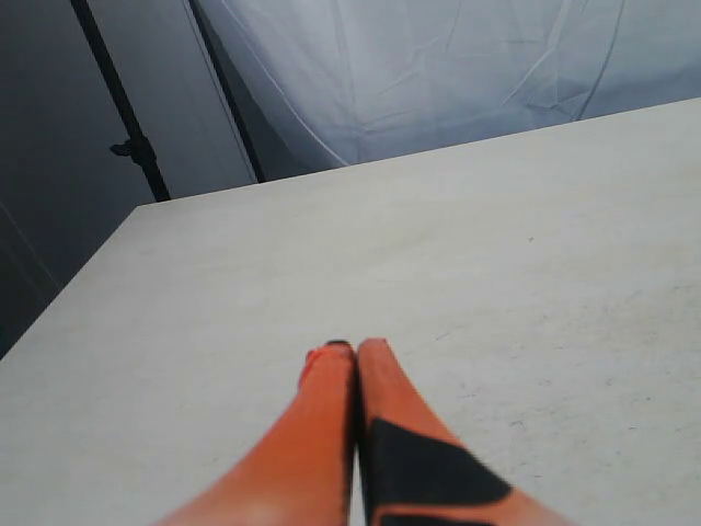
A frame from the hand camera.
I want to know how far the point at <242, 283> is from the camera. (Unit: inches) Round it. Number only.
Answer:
21
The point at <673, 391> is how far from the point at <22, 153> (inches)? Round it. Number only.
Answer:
51
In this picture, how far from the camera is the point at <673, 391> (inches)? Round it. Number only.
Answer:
13
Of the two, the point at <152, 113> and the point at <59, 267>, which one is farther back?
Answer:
point at <59, 267>
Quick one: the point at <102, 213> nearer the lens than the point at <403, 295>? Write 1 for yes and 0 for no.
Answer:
0
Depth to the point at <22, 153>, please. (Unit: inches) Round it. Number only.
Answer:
47
